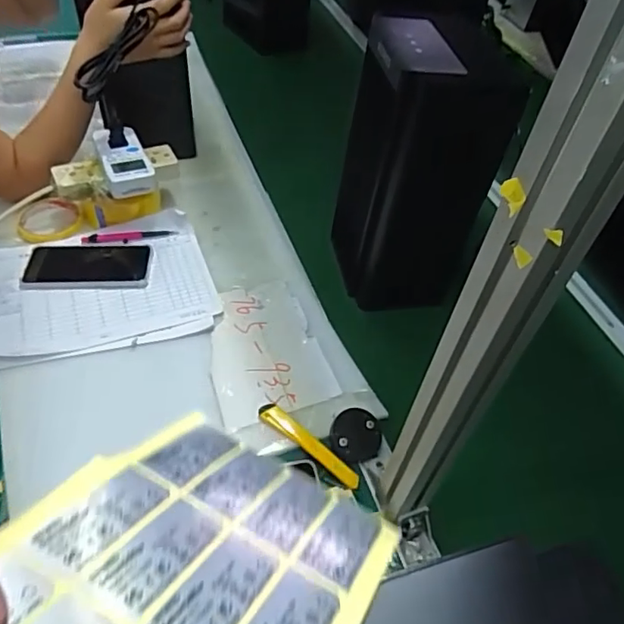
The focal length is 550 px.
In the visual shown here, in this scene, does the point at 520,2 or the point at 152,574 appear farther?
the point at 520,2

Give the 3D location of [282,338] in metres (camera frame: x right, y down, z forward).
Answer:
(-0.038, 0.034, 0.736)

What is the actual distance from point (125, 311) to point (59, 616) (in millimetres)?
594

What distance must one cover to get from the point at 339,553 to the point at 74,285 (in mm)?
646

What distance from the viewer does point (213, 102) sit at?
3.370 feet

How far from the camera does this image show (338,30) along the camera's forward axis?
5.158 feet

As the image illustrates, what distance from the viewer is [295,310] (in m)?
0.775

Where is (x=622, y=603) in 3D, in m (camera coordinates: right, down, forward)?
(0.339, 0.318, 0.597)

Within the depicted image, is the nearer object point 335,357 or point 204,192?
point 335,357

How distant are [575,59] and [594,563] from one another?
0.595 metres

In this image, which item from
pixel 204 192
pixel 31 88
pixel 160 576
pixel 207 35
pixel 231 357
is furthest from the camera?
pixel 207 35

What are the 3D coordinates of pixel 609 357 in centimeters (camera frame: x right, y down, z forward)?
(40.4, 6.2, 72.6)

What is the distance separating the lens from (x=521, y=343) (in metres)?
0.364

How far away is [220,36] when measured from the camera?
1.321 m

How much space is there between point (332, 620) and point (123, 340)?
1.885 feet

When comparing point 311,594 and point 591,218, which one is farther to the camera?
point 591,218

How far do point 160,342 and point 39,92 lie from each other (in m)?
0.729

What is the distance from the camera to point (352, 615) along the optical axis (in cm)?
20.7

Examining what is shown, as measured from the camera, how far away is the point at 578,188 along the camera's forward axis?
253mm

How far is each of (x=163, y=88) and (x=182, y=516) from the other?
80.7cm

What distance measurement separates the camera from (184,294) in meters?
0.773

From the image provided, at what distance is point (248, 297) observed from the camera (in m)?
0.777

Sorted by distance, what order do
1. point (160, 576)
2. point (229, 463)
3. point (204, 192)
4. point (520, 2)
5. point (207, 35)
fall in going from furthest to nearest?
point (520, 2) → point (207, 35) → point (204, 192) → point (229, 463) → point (160, 576)
